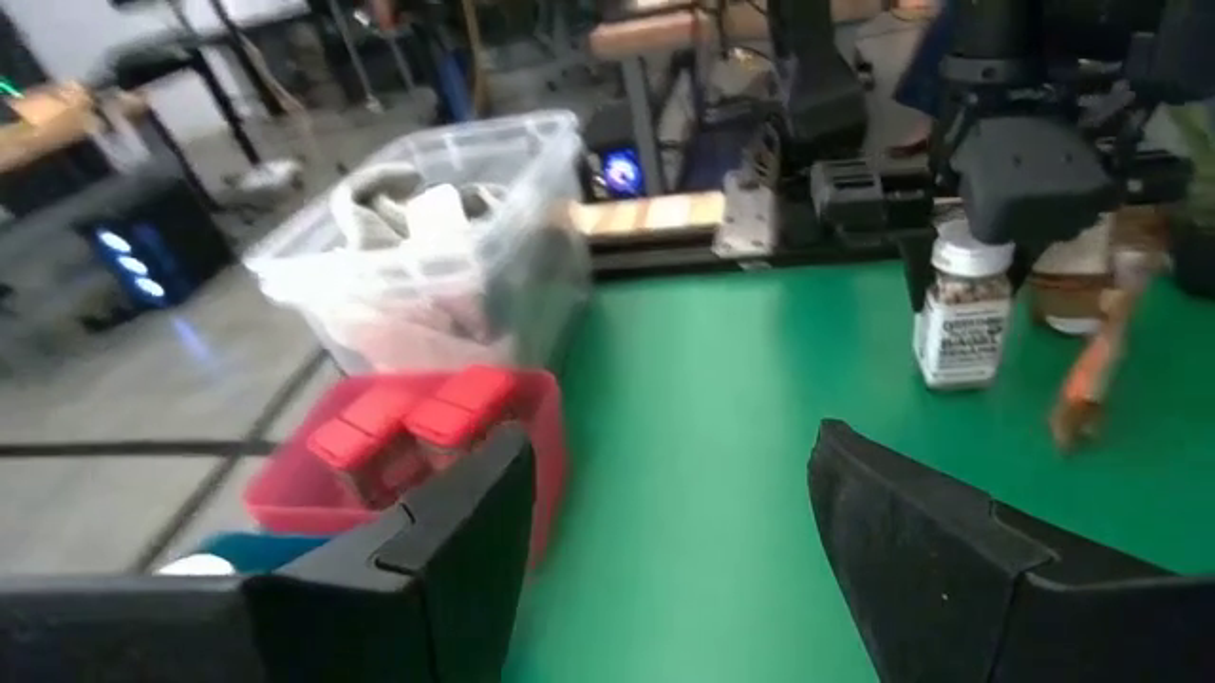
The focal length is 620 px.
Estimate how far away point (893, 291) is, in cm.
53.4
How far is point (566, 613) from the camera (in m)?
0.36
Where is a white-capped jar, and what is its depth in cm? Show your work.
Position in the image: (963, 315)
Edges: (925, 298), (1009, 316)
Size in pixels = sqrt((1009 - 925)**2 + (316 - 298)**2) = 86 px
True size ~ 4.9 cm
Depth = focal length * true size / size in pixels = 620 * 4.9 / 86 = 35.3 cm
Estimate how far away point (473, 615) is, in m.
0.07
